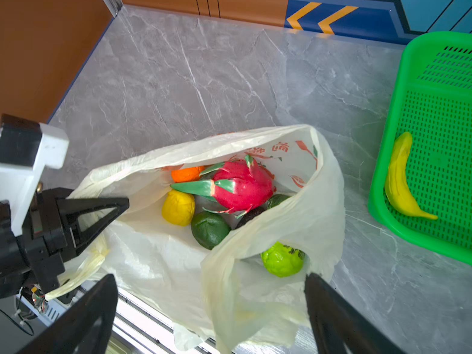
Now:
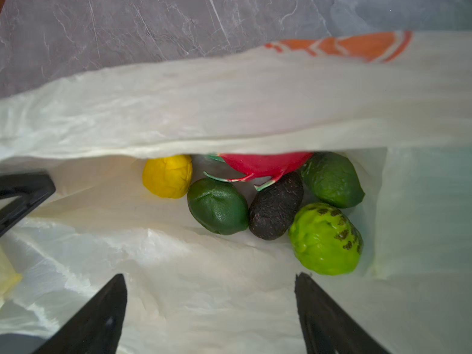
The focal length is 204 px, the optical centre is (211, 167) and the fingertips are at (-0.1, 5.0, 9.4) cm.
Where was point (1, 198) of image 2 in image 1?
[110, 207]
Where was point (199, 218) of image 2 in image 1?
[198, 238]
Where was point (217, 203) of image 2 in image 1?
[210, 227]
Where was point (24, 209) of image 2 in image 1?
[116, 214]
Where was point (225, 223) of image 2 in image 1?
[215, 240]
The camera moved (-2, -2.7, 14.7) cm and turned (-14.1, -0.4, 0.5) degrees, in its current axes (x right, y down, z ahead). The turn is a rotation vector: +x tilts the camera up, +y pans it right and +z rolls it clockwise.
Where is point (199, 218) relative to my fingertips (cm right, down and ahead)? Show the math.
Match in image 1: (198, 238)
Lens distortion: small, but non-square pixels can throw off triangulation
Depth by eye: about 25.8 cm
Right of the camera: about -1.5 cm
Down from the camera: about 6.0 cm
Offset = (right, down, depth) - fingertips = (-1.5, 6.0, 25.8) - (-0.1, 5.0, 9.4) = (-1.4, 1.0, 16.4) cm
If I closed now, would that point be between the fingertips? no
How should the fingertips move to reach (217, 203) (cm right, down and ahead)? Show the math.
Match in image 1: (210, 227)
Lens distortion: small, but non-square pixels can throw off triangulation
Depth by eye: about 24.8 cm
Right of the camera: about 0.8 cm
Down from the camera: about 4.1 cm
Offset = (right, down, depth) - fingertips = (0.8, 4.1, 24.8) - (-0.1, 5.0, 9.4) = (0.9, -0.9, 15.4) cm
If I closed now, would that point be between the fingertips? no
